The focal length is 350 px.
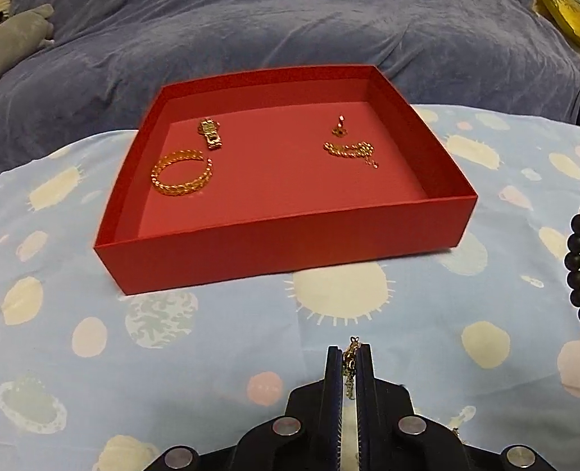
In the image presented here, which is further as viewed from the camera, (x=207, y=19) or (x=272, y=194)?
(x=207, y=19)

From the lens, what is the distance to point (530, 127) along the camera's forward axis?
0.38 meters

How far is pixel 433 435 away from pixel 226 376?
13.6cm

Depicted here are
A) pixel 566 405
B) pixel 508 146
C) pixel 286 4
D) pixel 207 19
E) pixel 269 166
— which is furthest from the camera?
pixel 286 4

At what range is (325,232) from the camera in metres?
0.20

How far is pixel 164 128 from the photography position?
35.2 centimetres

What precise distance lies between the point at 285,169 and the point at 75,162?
243 mm

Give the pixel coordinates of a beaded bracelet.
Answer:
(576,282)

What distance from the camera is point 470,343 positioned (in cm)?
18.4

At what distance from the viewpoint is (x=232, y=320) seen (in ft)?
0.67

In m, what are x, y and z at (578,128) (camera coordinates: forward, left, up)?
(0.403, -0.451, 0.193)

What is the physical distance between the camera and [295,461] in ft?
0.22

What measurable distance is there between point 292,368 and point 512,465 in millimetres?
138

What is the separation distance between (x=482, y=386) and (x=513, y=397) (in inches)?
0.87

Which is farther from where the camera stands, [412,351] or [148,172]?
[148,172]

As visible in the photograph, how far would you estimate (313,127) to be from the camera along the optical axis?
348 mm

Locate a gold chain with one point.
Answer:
(349, 351)

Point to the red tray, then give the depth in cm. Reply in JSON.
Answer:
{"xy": [288, 246], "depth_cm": 20.7}

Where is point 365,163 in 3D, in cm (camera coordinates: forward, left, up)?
(30.3, -6.5, 6.5)

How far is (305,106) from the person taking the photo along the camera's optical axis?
1.250ft
